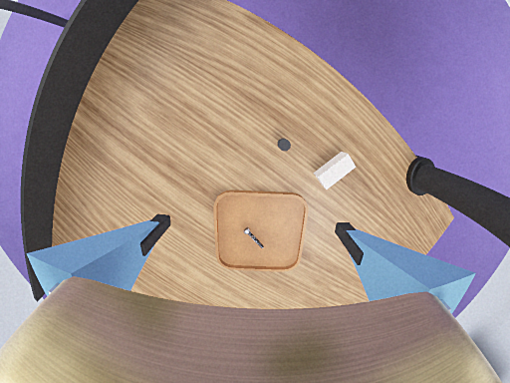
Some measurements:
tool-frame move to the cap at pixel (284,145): 4.9 centimetres right, then 2.7 centimetres up, then 25.4 centimetres forward.
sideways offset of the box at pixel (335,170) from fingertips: 14.3 centimetres right.
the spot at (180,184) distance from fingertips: 32.8 centimetres.
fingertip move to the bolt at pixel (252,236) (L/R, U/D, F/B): 0.7 centimetres left, then 15.9 centimetres down, then 27.3 centimetres forward.
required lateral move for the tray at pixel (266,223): Right.
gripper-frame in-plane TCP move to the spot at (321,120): 12.2 centimetres right, then 7.5 centimetres up.
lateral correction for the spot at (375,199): Right.
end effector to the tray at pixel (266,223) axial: 28.4 centimetres.
